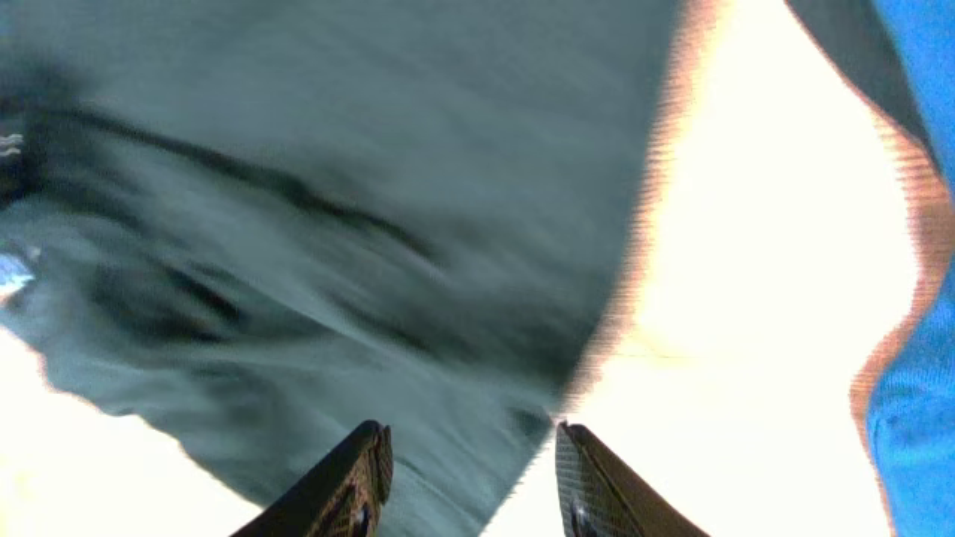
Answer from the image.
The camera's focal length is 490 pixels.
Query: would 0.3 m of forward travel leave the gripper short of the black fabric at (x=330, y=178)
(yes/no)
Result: no
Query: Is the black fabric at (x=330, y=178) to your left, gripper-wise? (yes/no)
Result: yes
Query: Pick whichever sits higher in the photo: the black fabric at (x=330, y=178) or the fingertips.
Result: the black fabric at (x=330, y=178)
